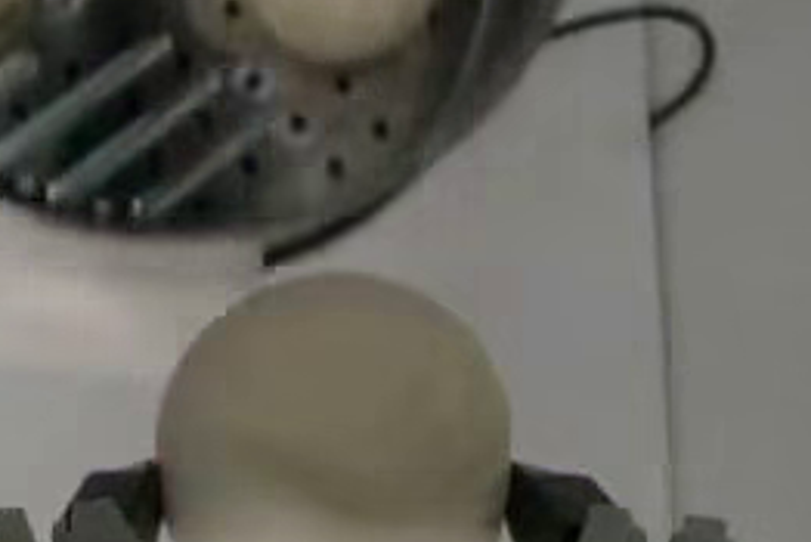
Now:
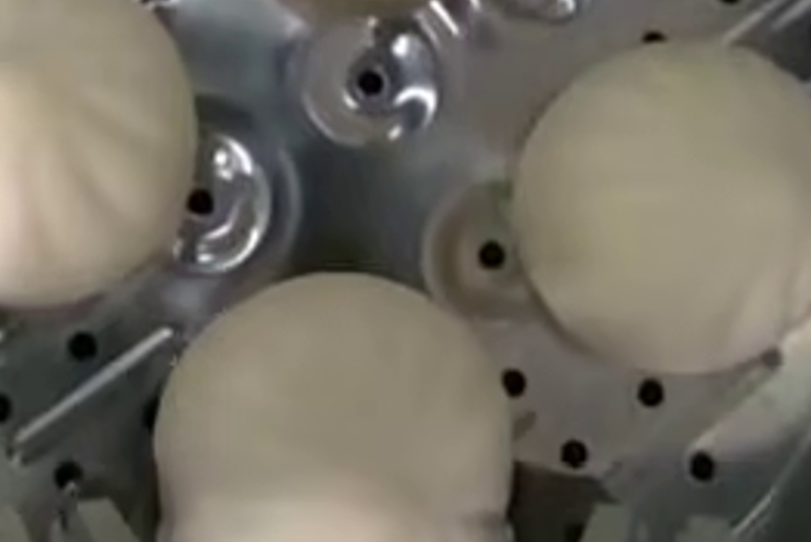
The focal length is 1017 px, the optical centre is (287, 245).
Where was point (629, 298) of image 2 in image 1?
[310, 1]
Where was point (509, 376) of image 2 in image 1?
[250, 77]
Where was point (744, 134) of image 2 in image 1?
out of view
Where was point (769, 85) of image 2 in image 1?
out of view
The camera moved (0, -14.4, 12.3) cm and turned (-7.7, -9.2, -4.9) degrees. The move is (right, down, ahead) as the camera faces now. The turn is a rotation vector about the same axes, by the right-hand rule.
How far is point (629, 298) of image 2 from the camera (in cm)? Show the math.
In image 1: (310, 1)
Lens distortion: small
Corrected for the turn = (310, 1) rotated by (7.7, 9.2, 4.9) degrees = (508, -145)
Parallax in y = -145 - 298 = -443 px
Pixels from centre = -145 - 245 = -390 px
Depth = (focal length · move down - pixels from centre · move ahead) / parallax = (1017 · (-14.4) - (-390) · 12.3) / (-443) = (-14644.8 - (-4797)) / (-443) = -9847.8 / (-443) = 22.2 cm
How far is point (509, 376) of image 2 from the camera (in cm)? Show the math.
In image 1: (250, 77)
Lens distortion: small
Corrected for the turn = (250, 77) rotated by (7.7, 9.2, 4.9) degrees = (437, -65)
Parallax in y = -65 - 376 = -441 px
Pixels from centre = -65 - 245 = -310 px
Depth = (focal length · move down - pixels from centre · move ahead) / parallax = (1017 · (-14.4) - (-310) · 12.3) / (-441) = (-14644.8 - (-3813)) / (-441) = -10831.8 / (-441) = 24.6 cm
